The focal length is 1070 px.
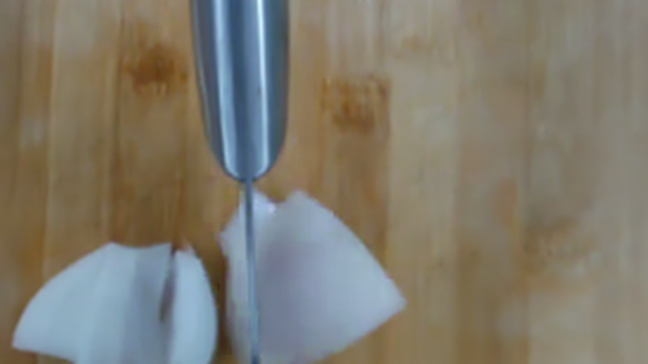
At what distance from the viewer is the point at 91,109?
1.015ft

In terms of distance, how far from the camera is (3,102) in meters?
0.31

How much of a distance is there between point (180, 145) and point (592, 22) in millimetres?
126

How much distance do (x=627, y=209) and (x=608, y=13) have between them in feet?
0.19

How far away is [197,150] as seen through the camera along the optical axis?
1.018ft

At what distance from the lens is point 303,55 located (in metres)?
0.31

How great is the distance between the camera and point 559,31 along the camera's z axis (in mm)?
316

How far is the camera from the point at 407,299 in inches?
12.28

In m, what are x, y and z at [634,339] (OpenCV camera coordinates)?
(0.089, 0.045, 0.315)

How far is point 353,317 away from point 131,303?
62 millimetres

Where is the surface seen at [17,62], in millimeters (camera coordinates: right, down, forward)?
(-90, -35, 308)

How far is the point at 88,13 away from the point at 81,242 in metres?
0.07

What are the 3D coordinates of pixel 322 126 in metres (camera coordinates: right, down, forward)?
(0.000, -0.016, 0.312)

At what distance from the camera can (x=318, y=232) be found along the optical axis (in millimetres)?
299

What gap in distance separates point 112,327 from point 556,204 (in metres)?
0.13

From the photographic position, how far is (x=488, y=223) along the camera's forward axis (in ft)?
1.03

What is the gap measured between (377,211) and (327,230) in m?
0.02

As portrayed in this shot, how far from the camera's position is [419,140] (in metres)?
0.31
